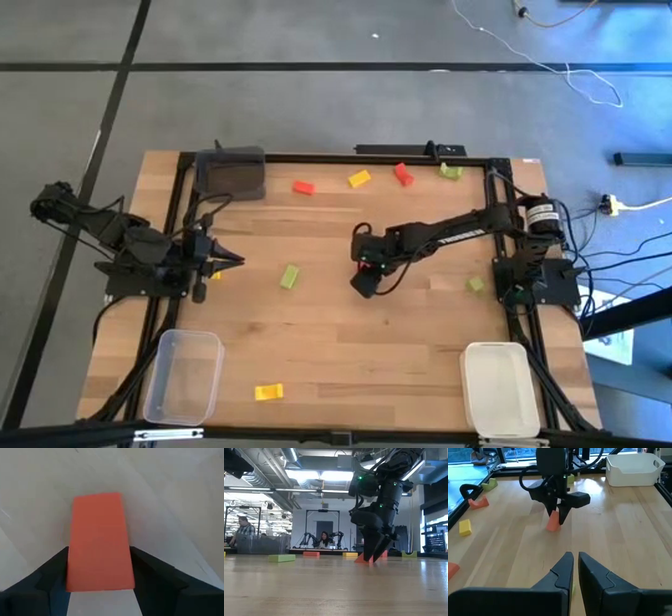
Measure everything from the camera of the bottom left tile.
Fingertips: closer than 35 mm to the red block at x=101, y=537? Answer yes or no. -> Yes.
